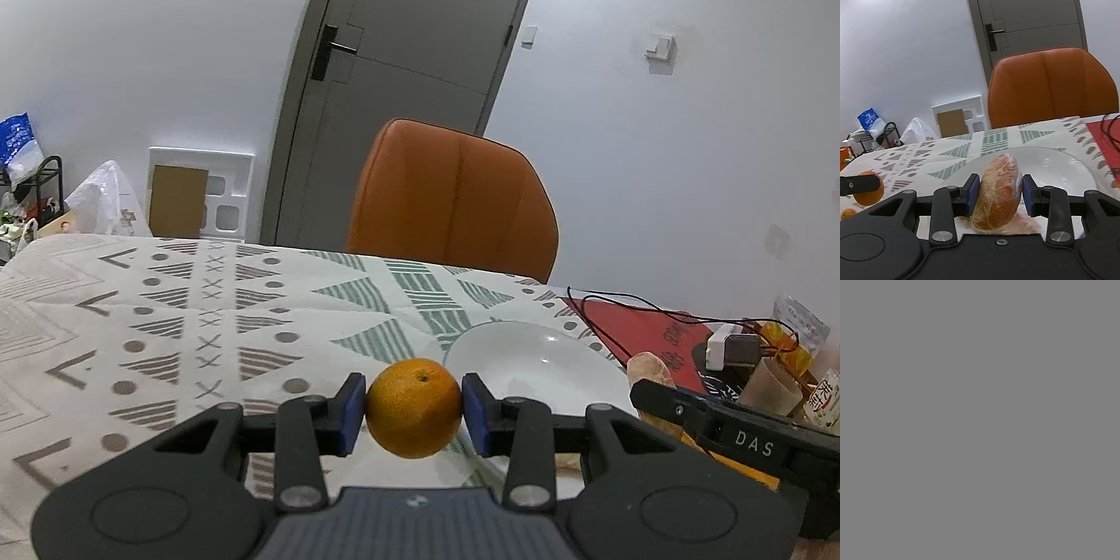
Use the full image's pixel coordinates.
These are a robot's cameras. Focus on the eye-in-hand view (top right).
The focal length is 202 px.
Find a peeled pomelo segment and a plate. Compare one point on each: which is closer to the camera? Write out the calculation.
Peeled pomelo segment: at (1000, 191), depth ≈ 11.6 cm
Plate: at (1063, 167), depth ≈ 26.9 cm
Depths: 11.6 < 26.9
Closer: peeled pomelo segment
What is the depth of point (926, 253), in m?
0.05
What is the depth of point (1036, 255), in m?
0.05
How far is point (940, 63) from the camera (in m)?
1.60
